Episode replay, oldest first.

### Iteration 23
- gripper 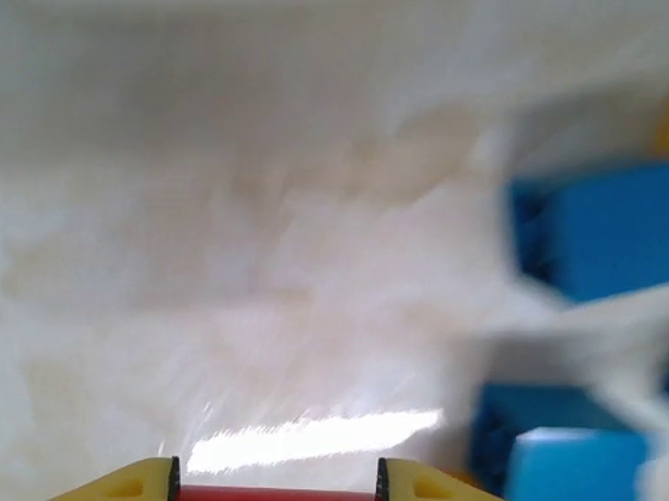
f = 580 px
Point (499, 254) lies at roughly 18.3 cm from the camera.
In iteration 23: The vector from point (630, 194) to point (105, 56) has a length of 14.2 cm.

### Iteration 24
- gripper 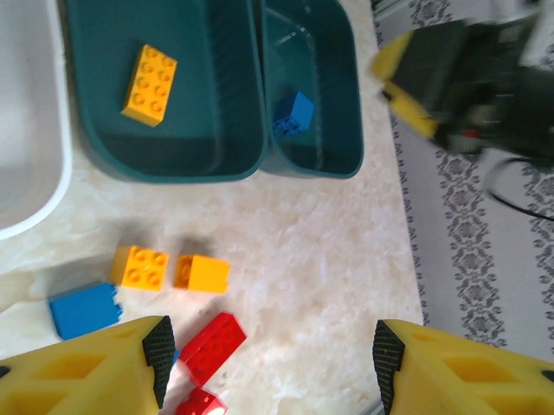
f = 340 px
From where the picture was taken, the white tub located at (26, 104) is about 25.6 cm away.
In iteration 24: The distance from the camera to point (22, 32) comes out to 25.7 cm.
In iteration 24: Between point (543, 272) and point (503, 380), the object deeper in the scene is point (543, 272).

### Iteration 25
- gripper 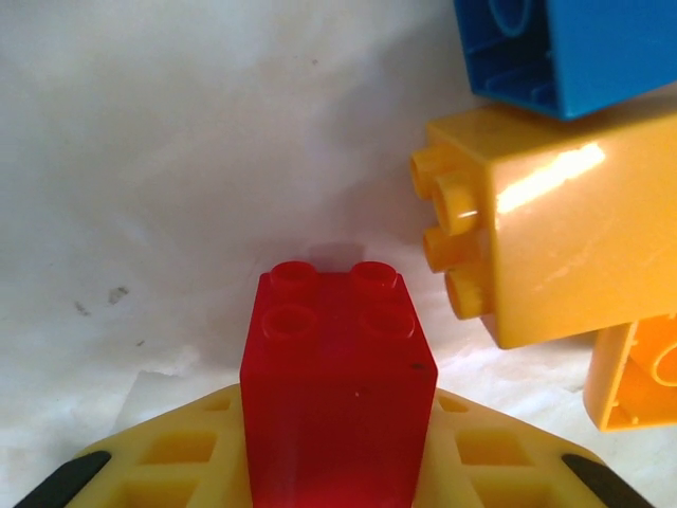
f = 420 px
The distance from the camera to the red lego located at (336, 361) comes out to 6.6 cm.

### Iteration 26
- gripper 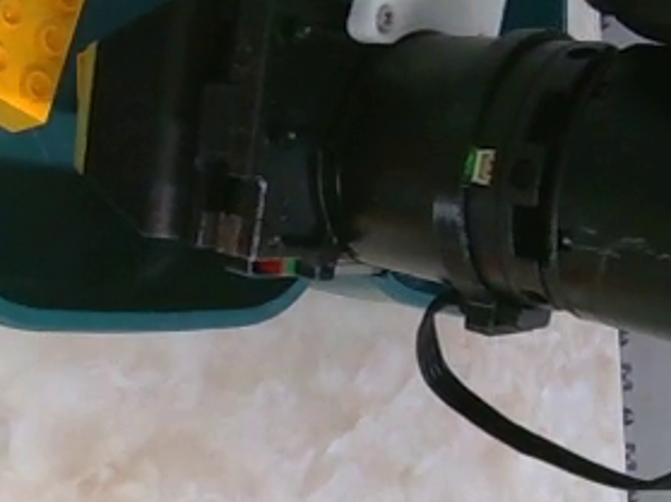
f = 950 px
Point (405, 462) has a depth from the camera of 45.6 cm.
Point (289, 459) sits 39.2 cm from the camera.
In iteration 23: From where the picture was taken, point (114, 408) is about 17.5 cm away.
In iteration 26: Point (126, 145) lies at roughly 23.8 cm from the camera.
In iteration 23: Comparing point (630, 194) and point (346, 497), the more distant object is point (630, 194).
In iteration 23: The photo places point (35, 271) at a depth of 16.4 cm.
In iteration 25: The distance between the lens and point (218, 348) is 10.2 cm.
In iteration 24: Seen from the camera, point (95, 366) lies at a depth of 7.0 cm.
